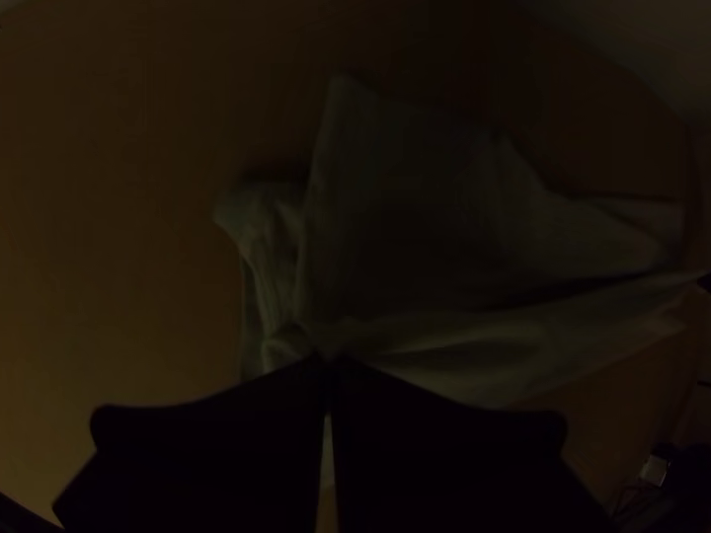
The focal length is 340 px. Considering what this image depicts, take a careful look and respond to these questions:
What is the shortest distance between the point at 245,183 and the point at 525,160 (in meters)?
0.223

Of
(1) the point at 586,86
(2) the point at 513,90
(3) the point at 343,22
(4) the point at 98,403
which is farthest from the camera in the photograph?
(1) the point at 586,86

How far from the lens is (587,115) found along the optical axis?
0.990ft

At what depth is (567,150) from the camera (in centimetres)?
28.2

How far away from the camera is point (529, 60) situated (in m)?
0.277

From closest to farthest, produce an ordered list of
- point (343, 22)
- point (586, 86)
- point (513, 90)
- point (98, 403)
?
point (98, 403) < point (343, 22) < point (513, 90) < point (586, 86)

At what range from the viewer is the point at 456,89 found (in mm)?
243

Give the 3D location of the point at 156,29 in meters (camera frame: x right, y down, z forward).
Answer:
(-0.147, -0.184, 0.180)

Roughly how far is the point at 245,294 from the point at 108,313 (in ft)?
0.303

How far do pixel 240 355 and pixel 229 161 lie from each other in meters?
0.121

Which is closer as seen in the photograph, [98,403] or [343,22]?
[98,403]

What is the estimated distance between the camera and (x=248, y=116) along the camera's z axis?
19.9 centimetres

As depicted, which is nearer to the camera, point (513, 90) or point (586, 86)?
point (513, 90)

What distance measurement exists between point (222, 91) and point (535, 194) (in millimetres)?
230

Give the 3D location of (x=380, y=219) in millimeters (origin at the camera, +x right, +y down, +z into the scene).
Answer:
(14, -25, 182)

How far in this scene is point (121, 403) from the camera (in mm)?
170

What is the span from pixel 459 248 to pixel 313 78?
15.1 cm

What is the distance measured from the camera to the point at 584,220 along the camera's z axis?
0.758ft

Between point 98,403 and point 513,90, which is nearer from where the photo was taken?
point 98,403

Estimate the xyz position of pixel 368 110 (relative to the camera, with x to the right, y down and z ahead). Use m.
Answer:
(0.010, -0.097, 0.196)

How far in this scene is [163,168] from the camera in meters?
0.183

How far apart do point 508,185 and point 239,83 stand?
196mm

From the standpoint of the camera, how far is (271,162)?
0.662 feet
